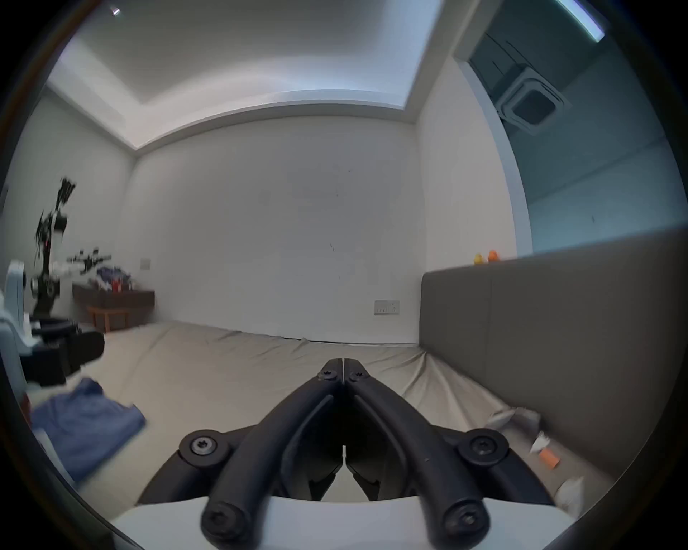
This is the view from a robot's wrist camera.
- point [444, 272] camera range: 99.7 centimeters
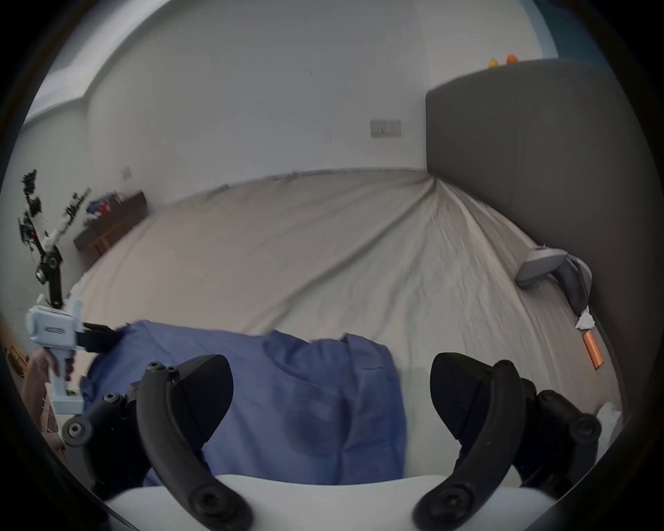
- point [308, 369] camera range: 19.0 centimeters
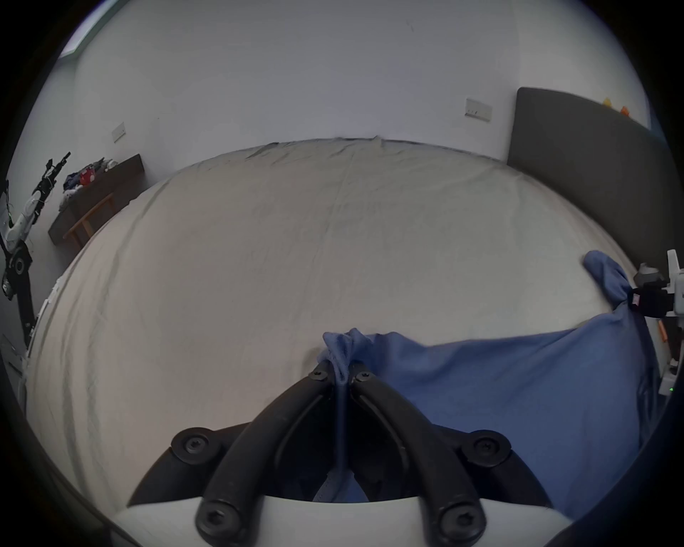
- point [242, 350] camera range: 12.5 centimeters
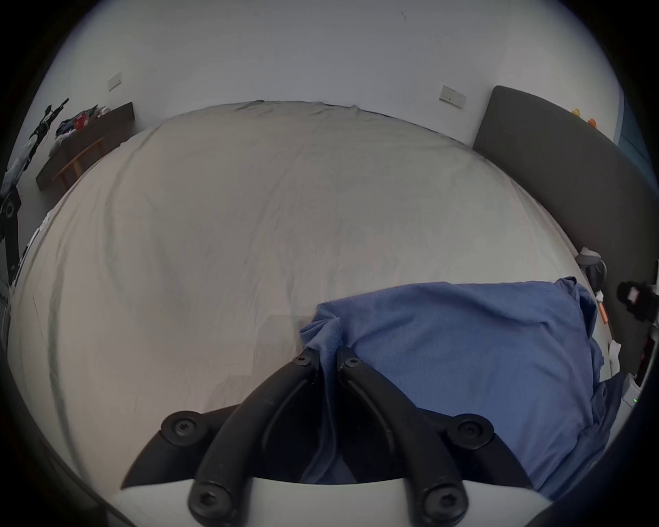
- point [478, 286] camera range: 15.1 centimeters
